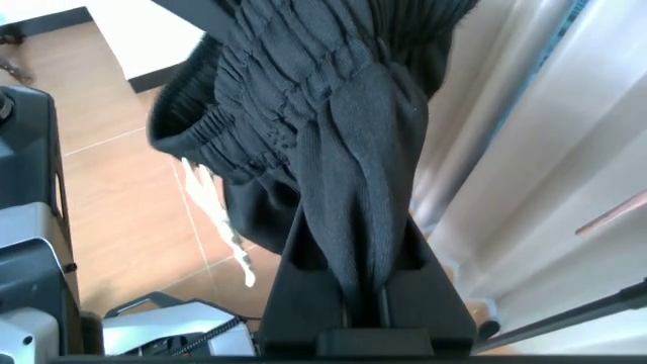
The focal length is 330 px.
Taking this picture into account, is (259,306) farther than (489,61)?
Yes

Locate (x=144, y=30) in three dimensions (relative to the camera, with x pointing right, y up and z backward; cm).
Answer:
(-84.6, 72.0, -153.4)

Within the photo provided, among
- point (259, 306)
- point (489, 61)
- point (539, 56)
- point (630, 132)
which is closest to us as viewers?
point (630, 132)

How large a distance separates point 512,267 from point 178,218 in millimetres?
1181

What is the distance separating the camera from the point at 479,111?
74.7cm

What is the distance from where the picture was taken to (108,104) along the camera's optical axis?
5.343 feet

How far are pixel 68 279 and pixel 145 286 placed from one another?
2.918 feet

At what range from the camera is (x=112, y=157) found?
4.751ft

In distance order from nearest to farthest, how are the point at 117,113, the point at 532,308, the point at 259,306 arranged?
the point at 532,308, the point at 259,306, the point at 117,113

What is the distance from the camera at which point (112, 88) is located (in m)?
1.695

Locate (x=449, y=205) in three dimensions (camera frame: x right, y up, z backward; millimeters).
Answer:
(387, -73, -982)

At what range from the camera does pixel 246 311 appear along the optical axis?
44.24 inches

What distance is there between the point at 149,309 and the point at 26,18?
6.125 ft

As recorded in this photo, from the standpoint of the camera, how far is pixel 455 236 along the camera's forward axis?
107.4 cm

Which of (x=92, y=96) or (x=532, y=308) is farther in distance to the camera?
(x=92, y=96)

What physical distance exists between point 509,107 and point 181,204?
1.203 m

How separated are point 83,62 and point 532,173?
2.196m

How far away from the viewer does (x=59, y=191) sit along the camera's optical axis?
417 millimetres

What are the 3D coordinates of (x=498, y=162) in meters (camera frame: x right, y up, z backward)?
(0.417, 0.045, -0.759)

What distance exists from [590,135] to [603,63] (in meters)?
0.137

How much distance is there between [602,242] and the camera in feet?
2.163

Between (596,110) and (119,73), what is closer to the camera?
(596,110)

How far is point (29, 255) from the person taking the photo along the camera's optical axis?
1.162 ft
